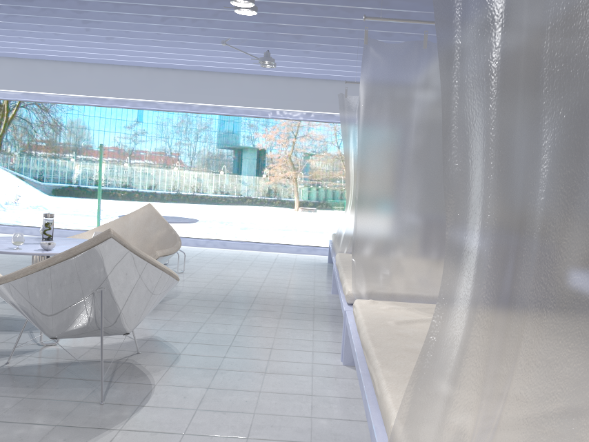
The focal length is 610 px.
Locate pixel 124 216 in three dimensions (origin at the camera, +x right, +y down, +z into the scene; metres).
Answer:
(-1.38, -0.03, 5.01)

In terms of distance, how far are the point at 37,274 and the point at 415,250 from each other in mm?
1956

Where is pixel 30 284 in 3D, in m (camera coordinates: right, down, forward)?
(-1.15, 0.28, 2.72)

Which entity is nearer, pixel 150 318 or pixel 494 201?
pixel 494 201

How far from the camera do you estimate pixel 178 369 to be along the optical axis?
3238 mm

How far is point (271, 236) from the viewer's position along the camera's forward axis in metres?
10.3

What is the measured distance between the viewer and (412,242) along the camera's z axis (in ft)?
11.3

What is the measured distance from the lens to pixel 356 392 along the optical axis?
3.05 metres

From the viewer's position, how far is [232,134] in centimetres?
1025

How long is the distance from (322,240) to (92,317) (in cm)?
756

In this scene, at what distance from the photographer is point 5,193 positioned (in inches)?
411

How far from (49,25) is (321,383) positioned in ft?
17.7

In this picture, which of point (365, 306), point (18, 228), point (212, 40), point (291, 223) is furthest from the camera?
point (291, 223)

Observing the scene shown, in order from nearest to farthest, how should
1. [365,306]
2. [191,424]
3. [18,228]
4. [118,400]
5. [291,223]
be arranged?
[191,424], [118,400], [365,306], [18,228], [291,223]

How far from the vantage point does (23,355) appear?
3315 mm

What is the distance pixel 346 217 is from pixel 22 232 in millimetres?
5316

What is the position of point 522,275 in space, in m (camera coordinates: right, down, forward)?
(0.49, 0.12, 1.29)

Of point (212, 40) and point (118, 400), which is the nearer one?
point (118, 400)

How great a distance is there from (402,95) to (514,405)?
7.87 feet

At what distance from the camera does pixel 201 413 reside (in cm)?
266

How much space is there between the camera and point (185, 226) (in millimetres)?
10377

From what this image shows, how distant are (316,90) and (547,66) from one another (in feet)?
23.9

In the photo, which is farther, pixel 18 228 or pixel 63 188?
pixel 63 188
